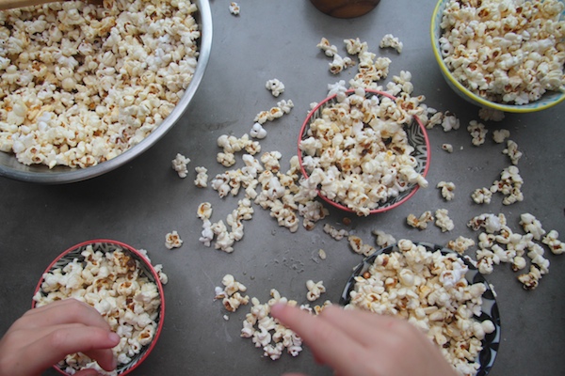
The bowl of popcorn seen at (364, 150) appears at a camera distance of 614 mm.
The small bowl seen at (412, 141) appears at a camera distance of 620 mm.
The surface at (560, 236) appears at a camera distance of 645 mm.
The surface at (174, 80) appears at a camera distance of 600 mm.
